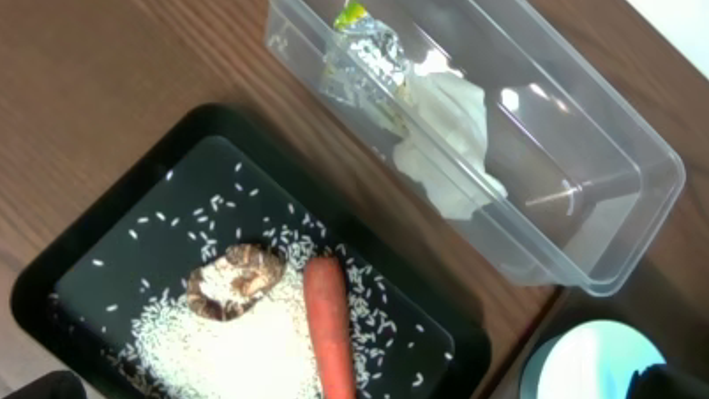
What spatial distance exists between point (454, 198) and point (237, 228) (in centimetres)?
15.7

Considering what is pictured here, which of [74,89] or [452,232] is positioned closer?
[74,89]

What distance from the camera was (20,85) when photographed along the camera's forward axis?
0.396 meters

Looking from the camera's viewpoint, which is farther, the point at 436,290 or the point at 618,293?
the point at 618,293

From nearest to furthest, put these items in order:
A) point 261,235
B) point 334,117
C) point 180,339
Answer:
point 180,339
point 261,235
point 334,117

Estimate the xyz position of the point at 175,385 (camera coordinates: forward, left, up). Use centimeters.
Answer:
(37.7, 11.7, -12.2)

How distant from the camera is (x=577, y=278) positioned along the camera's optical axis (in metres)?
0.369

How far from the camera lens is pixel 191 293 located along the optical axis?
0.378 metres

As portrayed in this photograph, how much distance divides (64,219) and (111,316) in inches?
2.87

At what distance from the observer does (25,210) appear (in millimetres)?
379

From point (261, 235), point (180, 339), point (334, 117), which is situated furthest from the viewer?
point (334, 117)

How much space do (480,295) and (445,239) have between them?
0.052 meters

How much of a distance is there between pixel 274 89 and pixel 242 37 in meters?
0.048

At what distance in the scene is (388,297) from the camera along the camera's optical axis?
16.89 inches

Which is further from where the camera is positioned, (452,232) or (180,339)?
(452,232)

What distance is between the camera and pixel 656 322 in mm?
489

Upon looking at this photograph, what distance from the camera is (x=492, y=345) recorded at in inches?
17.53

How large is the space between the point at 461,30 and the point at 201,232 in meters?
0.255

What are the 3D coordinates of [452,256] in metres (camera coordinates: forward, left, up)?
(0.453, -0.077, -0.045)

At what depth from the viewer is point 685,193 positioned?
20.92 inches

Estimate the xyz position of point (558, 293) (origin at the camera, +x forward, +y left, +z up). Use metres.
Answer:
(0.471, -0.168, -0.078)

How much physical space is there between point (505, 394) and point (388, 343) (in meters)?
0.102

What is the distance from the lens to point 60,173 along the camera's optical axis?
0.390 meters
